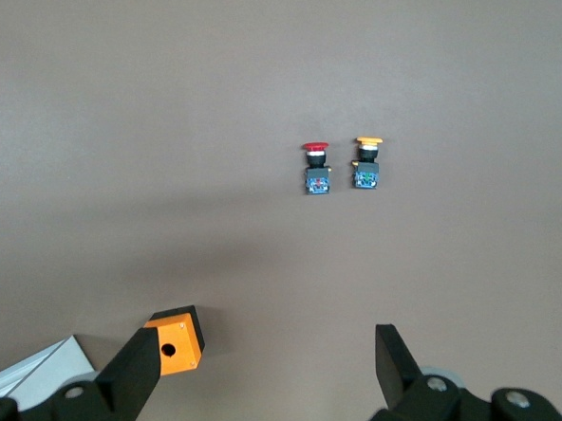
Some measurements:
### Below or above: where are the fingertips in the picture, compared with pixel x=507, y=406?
above

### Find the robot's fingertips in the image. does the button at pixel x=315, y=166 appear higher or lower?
higher

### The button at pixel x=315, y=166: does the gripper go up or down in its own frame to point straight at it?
up

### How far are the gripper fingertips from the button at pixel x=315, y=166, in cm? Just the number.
41.7

